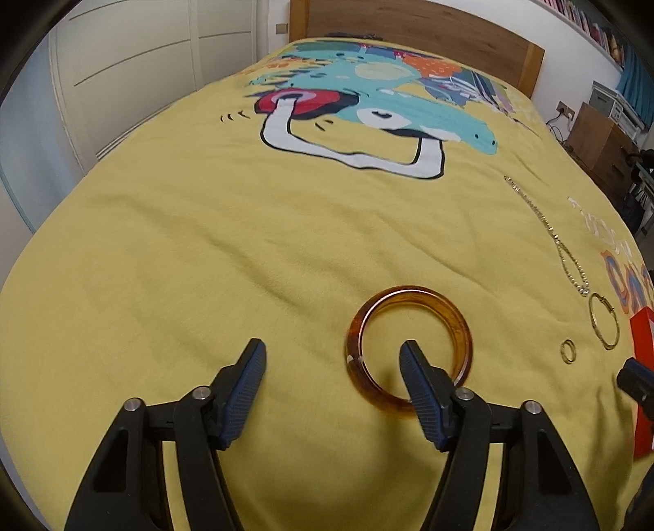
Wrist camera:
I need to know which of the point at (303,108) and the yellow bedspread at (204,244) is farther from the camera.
the point at (303,108)
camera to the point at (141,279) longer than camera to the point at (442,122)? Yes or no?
no
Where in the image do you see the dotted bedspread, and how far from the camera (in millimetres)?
not in this picture
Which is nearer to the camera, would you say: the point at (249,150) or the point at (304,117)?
the point at (249,150)
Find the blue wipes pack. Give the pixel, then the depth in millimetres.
not found
